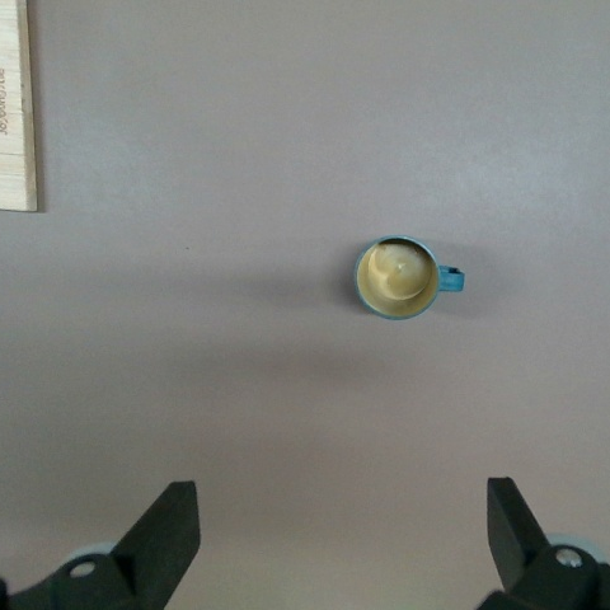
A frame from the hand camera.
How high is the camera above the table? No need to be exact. 56 cm.
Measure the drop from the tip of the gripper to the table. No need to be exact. 41 cm.
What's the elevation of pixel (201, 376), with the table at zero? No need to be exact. 0 cm.
